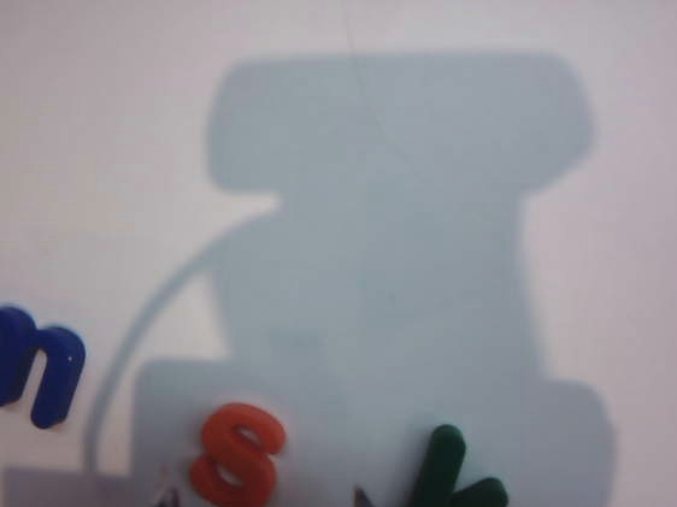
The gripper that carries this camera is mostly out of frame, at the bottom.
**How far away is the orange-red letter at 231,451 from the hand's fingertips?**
0.030 m

